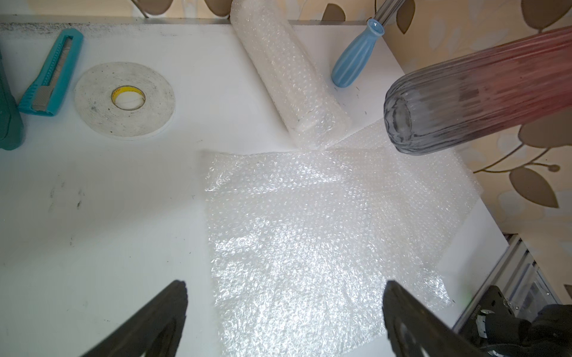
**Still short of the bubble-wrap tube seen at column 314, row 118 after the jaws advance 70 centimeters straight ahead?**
No.

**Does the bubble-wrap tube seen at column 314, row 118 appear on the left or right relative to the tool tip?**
right

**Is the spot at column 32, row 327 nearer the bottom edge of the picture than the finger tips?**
Yes.

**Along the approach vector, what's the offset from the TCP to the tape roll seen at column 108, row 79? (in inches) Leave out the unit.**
10.2

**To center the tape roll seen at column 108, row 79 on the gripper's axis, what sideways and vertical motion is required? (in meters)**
left 0.260, up 0.076

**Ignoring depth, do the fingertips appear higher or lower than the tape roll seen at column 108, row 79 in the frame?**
Lower.

